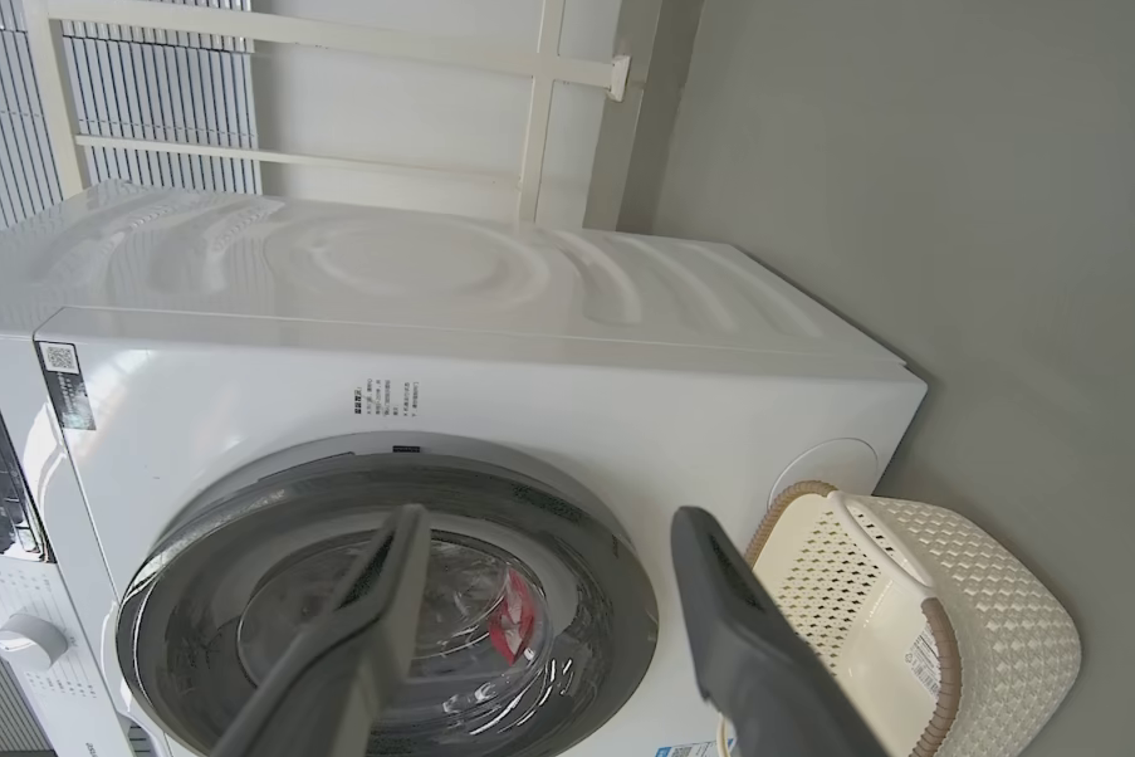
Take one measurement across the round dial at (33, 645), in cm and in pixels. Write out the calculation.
True size ≈ 5.3 cm
Opposite edges: (7, 619), (51, 664)
Size in pixels = √((51 − 7)² + (664 − 619)²) = 63 px
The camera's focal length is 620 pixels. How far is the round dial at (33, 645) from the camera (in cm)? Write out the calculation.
Distance = focal length × true size / size in pixels = 620 × 5.3 / 63 = 52.2 cm
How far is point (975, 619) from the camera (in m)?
0.36
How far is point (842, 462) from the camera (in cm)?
52.3
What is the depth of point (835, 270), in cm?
64.7
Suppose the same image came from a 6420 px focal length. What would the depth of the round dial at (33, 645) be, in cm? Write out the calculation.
Distance = focal length × true size / size in pixels = 6420 × 5.3 / 63 = 540.1 cm
